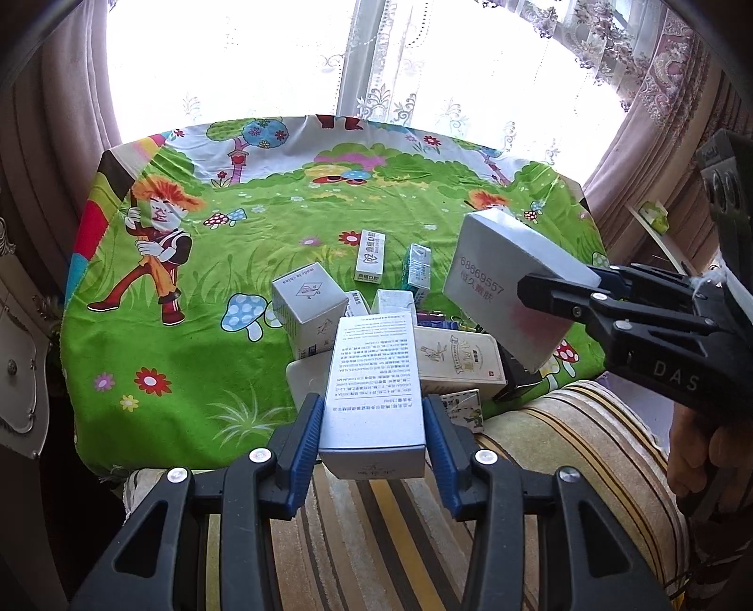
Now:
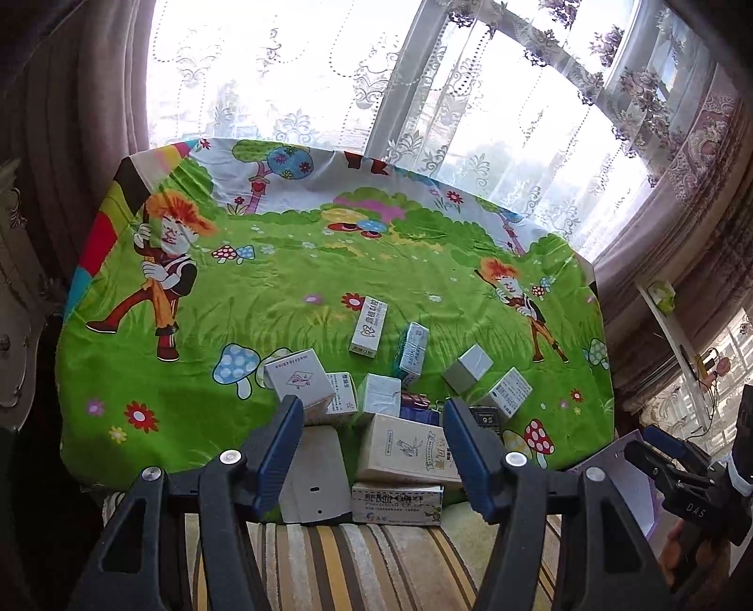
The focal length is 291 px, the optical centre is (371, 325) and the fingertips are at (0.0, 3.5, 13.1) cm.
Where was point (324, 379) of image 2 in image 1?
[334, 289]
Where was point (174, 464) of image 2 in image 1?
[192, 423]
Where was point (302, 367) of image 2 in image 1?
[311, 278]
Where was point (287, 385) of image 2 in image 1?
[297, 297]
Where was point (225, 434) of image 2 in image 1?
[239, 380]
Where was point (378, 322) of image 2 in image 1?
[378, 250]
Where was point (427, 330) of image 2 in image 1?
[428, 250]
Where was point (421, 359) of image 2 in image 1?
[428, 276]
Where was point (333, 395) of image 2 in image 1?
[346, 306]
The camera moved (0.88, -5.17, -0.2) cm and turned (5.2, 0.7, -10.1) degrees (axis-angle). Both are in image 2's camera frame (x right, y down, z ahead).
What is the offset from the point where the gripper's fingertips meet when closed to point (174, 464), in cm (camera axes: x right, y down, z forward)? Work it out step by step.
Same point in image 1: (192, 423)
Lens distortion: too large to triangulate
Depth ≈ 18.9 cm
Right of the camera ≈ -17.2 cm
Down from the camera ≈ 12.2 cm
Offset = (right, down, depth) − fingertips = (-17.2, 12.2, 18.9) − (0.0, 3.5, 13.1) = (-17.2, 8.7, 5.8) cm
Is that point where the fingertips would close? no
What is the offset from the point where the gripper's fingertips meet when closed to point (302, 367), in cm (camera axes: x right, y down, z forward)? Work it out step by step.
Same point in image 1: (311, 278)
Lens distortion: small
Without the rotation = (311, 278) rotated by (-5.2, -0.7, 10.1) degrees = (315, 295)
Parallax in y = 295 − 367 = -72 px
Pixels from centre = 295 − 325 = -30 px
Depth = (focal length × move down − pixels from centre × move ahead) ÷ parallax = (291 × (-5.17) − (-30) × (-0.2)) ÷ (-72) = (-1504.47 − 6) ÷ (-72) = -1510.47 ÷ (-72) = 21.0 cm
Right of the camera = (x − centre x) × depth ÷ focal length = (302 − 371) × 21.0 ÷ 291 = -5.0 cm
Down from the camera = (y − centre y) × depth ÷ focal length = (367 − 325) × 21.0 ÷ 291 = 3.0 cm
Offset = (right, down, depth) − fingertips = (-5.0, 3.0, 21.0) − (0.0, 3.5, 13.1) = (-5.0, -0.5, 7.9) cm
Is that point where the fingertips would close? no
